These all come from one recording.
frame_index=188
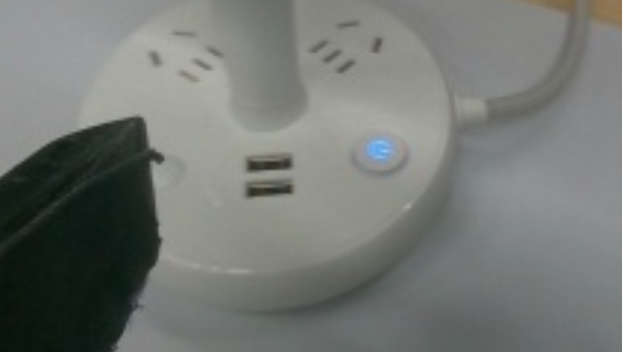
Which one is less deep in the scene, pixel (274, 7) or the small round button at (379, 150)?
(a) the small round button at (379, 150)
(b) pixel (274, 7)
(b) pixel (274, 7)
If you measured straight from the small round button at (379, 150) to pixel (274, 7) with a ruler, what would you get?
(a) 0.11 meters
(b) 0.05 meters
(b) 0.05 meters
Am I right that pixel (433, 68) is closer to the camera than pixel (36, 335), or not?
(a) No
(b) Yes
(a) No
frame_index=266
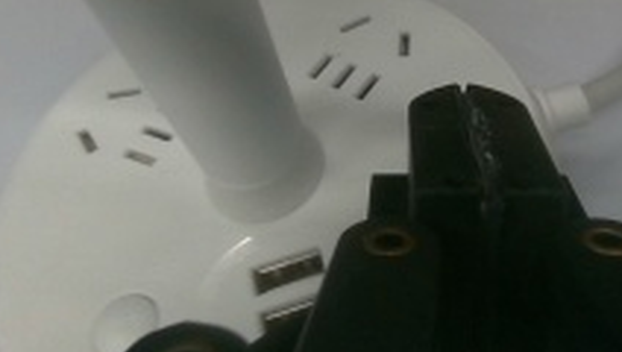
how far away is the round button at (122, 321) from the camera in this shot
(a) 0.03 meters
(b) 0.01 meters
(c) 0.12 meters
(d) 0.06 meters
(c) 0.12 meters
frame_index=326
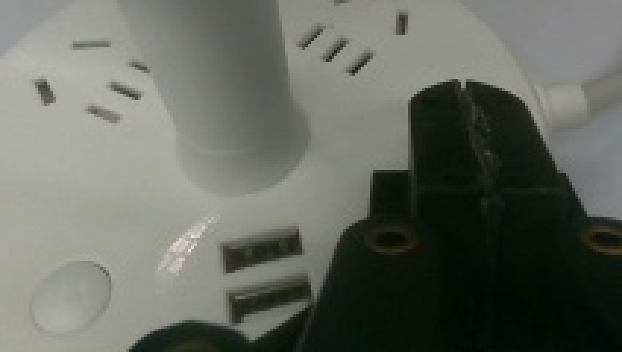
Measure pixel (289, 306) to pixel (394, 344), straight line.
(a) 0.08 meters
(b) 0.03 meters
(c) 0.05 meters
(c) 0.05 meters
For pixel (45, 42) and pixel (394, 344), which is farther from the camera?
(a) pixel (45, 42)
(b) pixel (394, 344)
(a) pixel (45, 42)
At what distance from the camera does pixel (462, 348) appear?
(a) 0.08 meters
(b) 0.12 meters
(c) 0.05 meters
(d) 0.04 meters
(a) 0.08 meters
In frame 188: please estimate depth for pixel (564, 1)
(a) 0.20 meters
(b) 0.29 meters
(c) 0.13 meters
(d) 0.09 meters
(b) 0.29 meters
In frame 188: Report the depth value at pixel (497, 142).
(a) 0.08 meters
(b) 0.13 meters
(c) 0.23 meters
(c) 0.23 meters
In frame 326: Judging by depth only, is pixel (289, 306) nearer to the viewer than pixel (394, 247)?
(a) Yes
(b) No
(b) No
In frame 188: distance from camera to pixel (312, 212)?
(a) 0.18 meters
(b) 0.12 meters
(a) 0.18 meters
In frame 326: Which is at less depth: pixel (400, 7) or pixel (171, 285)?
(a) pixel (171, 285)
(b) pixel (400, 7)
(a) pixel (171, 285)
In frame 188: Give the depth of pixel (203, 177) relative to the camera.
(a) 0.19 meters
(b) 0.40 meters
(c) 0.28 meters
(a) 0.19 meters
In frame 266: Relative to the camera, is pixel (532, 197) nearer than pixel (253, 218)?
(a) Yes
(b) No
(a) Yes
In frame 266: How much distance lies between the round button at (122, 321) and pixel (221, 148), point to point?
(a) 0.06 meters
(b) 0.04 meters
(b) 0.04 meters
